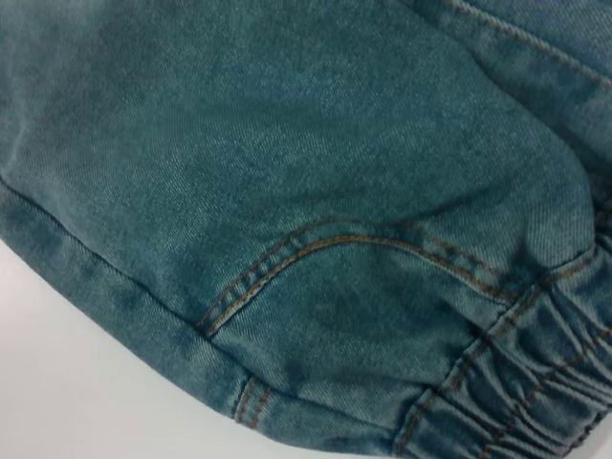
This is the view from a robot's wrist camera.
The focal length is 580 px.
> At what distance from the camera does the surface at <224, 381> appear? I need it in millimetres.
214 millimetres.
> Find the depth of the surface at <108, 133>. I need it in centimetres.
22.3 centimetres.
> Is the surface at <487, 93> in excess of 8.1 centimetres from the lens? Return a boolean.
True
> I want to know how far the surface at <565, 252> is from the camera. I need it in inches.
7.3 inches.
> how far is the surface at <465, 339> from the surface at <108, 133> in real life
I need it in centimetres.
15.2 centimetres.
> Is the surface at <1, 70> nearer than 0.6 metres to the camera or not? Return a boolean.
True
